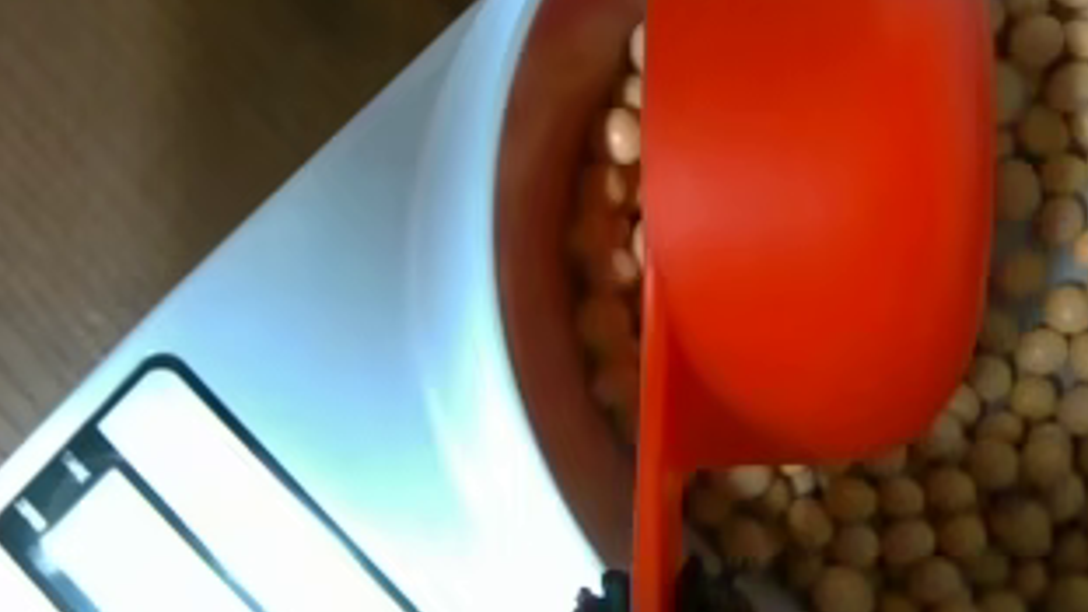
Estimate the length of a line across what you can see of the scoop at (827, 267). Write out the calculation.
Physical size: about 2.9 cm
Endpoints: (649, 264), (985, 270)
Apparent size = sqrt((985 - 649)^2 + (270 - 264)^2) = 336 px
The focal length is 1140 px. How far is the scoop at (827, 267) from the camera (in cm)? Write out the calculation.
Distance from the camera = focal length * physical size / apparent size = 1140 * 2.9 / 336 = 9.8 cm
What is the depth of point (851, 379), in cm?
9.7
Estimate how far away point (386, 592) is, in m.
0.172
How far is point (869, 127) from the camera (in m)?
0.091
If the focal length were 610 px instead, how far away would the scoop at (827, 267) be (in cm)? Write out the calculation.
Distance from the camera = focal length * physical size / apparent size = 610 * 2.9 / 336 = 5.3 cm
